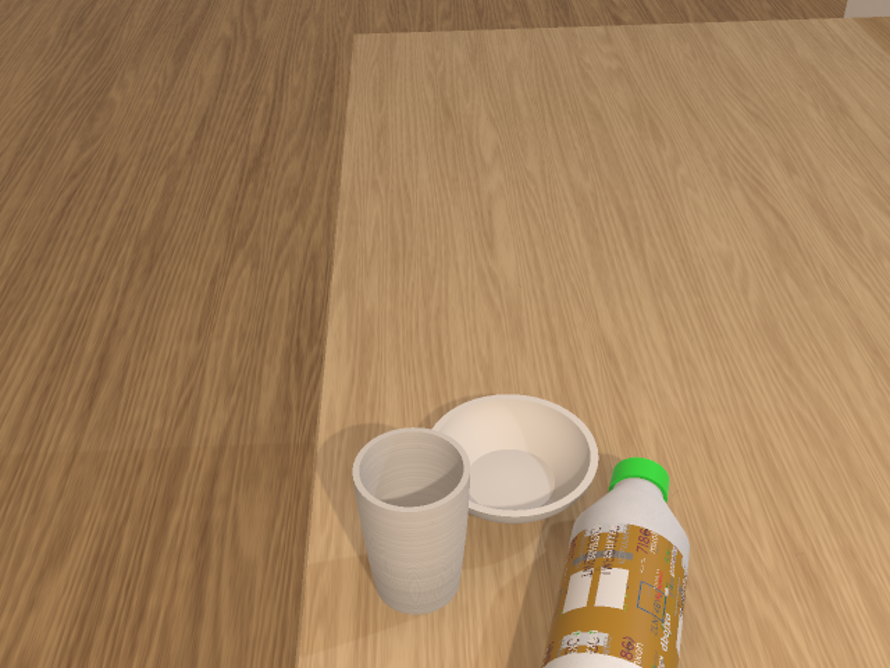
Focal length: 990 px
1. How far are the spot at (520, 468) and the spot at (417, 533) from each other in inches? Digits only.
5
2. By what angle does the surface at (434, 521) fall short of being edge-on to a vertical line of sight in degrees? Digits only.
2
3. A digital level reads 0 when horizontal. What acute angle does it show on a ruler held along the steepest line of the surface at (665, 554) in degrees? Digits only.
36
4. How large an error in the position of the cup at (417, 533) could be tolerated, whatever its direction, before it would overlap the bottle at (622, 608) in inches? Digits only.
2
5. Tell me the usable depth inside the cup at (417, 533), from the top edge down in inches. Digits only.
3
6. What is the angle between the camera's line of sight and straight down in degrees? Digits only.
52
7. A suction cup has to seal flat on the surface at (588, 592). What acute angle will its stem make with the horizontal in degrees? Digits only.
61
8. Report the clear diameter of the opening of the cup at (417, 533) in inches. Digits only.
2
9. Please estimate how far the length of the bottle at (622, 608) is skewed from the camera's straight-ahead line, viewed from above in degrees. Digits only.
16
